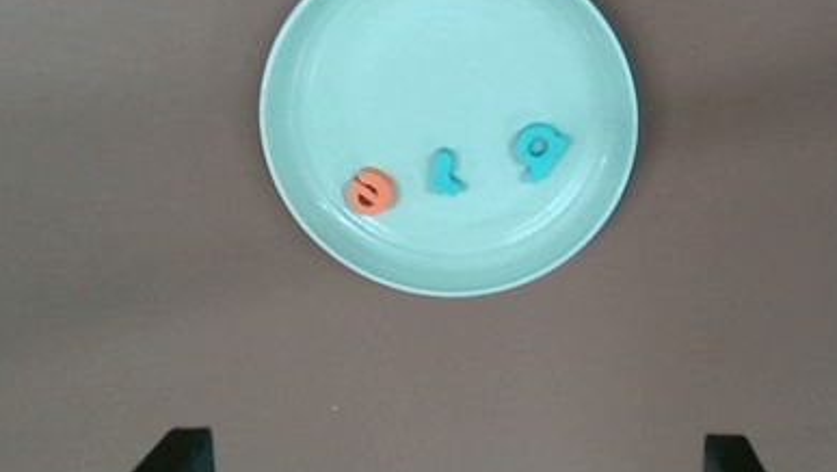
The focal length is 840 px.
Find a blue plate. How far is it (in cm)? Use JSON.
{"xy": [446, 68], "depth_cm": 45.2}
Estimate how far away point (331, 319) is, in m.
0.510
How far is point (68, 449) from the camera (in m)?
0.543
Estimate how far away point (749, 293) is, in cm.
50.5
